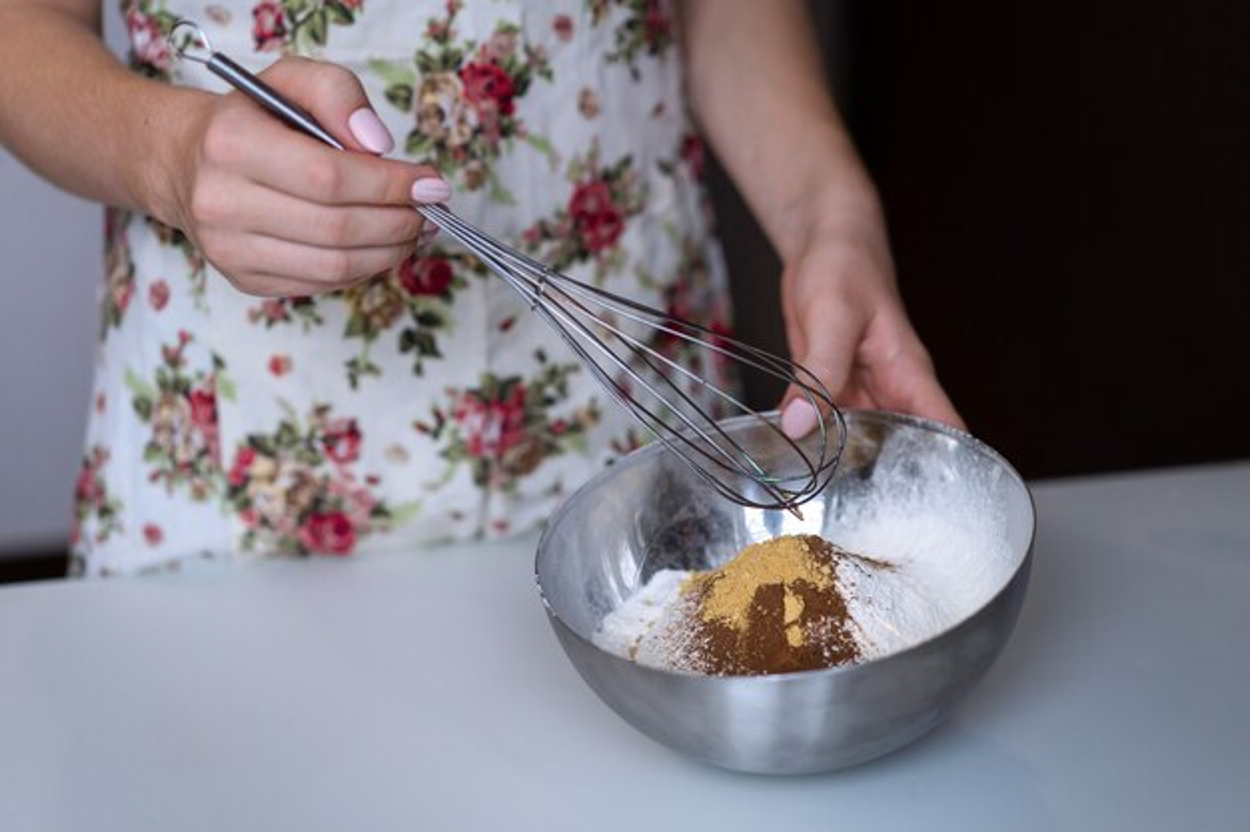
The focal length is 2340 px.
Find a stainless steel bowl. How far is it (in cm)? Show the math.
Position in the image: (713, 531)
Opposite edges: (550, 619), (1029, 563)
Span in the image = sqrt((1029 - 550)^2 + (619 - 563)^2) = 482 px
Actual span: about 19.6 cm
Depth = focal length * actual span / span in the image = 2340 * 19.6 / 482 = 95.2 cm
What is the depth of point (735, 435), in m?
1.02
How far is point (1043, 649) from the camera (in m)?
0.98
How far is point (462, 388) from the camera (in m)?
1.16
